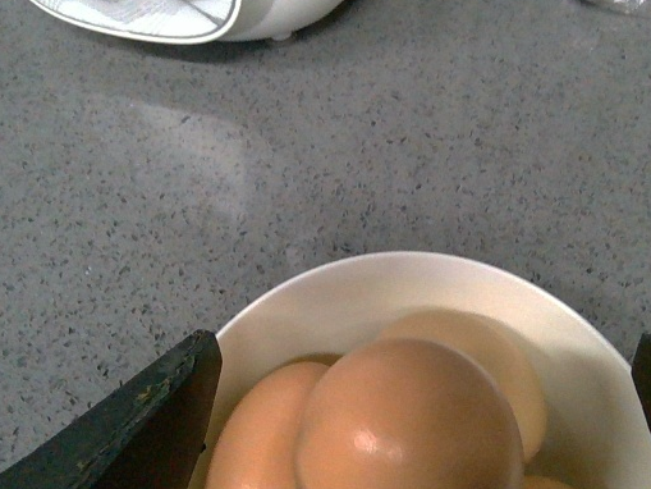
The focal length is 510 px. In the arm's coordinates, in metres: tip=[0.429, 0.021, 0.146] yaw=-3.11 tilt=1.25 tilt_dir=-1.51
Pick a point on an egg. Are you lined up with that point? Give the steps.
Egg: at (408, 443)
Going straight down, the gripper lands at: (417, 347)
Error right in the image ≈ -0.002 m
Error up in the image ≈ -0.021 m
Image right, in the arm's axes = (cos(yaw), sin(yaw)) = (cos(-3.11), sin(-3.11)) = (-1.000, -0.032)
Image up, in the arm's axes = (-sin(yaw), cos(yaw)) = (0.032, -1.000)
Move = error right × image right + error up × image up = -0.002 × (-1.000, -0.032) + (-0.021) × (0.032, -1.000) = (0.001, 0.021) m
Target = tip + move = (0.429, 0.021) + (0.001, 0.021) = (0.430, 0.042) m
Length of the move = √(0.001² + 0.021²) = 0.021 m
Lined up (within 0.02 m)? 0.021 ≥ 0.02, so no
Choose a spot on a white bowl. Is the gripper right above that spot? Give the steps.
White bowl: at (334, 306)
Going straight down, the gripper lands at: (417, 347)
Error right in the image ≈ -0.022 m
Error up in the image ≈ 0.030 m
Image right, in the arm's axes = (cos(yaw), sin(yaw)) = (cos(-3.11), sin(-3.11)) = (-1.000, -0.032)
Image up, in the arm's axes = (-sin(yaw), cos(yaw)) = (0.032, -1.000)
Move = error right × image right + error up × image up = -0.022 × (-1.000, -0.032) + 0.030 × (0.032, -1.000) = (0.023, -0.029) m
Target = tip + move = (0.429, 0.021) + (0.023, -0.029) = (0.452, -0.008) m
Length of the move = √(0.023² + (-0.029)²) = 0.037 m
Lined up (within 0.02 m)? 0.037 ≥ 0.02, so no
